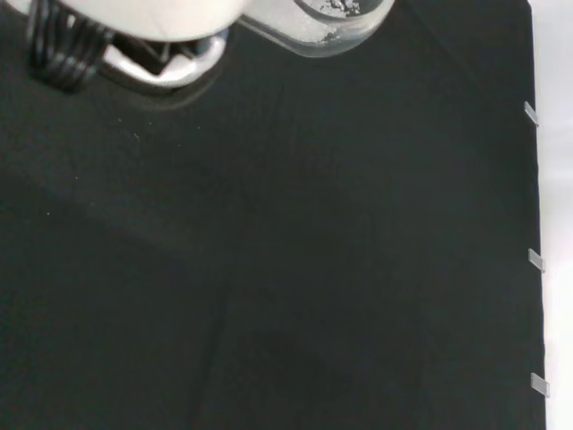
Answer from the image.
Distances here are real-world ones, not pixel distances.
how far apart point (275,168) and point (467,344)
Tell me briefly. Straight-line distance, point (275,168) to point (467,344): 30.1cm.
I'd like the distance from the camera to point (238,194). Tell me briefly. In this image, the depth of point (238,194) is roughly 39.5cm.
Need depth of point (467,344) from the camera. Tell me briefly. From the lens, point (467,344) is about 57.6cm away.
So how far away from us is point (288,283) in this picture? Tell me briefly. The camera sees point (288,283) at a depth of 41.1cm.
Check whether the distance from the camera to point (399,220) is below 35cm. no
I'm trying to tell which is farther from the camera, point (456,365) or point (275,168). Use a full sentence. Comparing how far point (456,365) and point (275,168) are from the camera, the farther is point (456,365).
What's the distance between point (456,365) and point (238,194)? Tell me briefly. The 3D distance between point (456,365) and point (238,194) comes to 30.6cm.
